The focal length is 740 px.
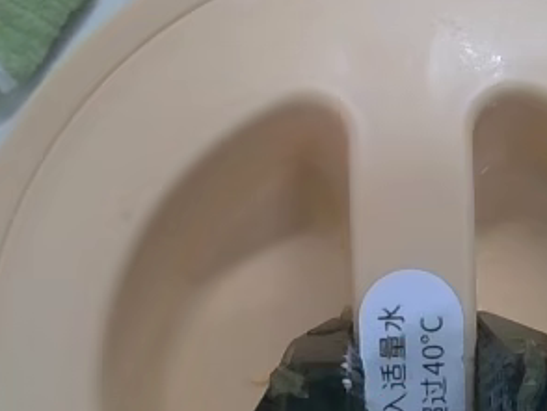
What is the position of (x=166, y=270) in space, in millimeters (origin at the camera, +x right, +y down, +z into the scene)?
(-16, 10, 112)

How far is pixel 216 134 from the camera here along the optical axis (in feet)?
0.35

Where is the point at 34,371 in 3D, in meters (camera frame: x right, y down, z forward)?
(-0.033, 0.023, 0.103)

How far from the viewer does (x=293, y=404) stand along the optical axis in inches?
3.02

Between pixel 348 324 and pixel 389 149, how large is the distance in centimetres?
2.4

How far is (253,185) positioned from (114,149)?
21 millimetres

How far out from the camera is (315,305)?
117 mm

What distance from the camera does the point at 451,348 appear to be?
0.09 metres

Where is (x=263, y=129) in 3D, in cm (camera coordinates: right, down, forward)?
(-0.1, -1.1, 10.7)

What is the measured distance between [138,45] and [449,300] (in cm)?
5.9

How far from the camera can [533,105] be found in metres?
0.10

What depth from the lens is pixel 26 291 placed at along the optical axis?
0.346 ft

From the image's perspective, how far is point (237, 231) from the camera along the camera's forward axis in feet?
0.38

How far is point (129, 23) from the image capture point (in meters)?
0.11

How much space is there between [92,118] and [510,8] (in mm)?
62

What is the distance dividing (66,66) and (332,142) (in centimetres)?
4.1

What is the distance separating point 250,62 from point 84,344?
46 mm

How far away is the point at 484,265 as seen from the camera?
0.11 meters
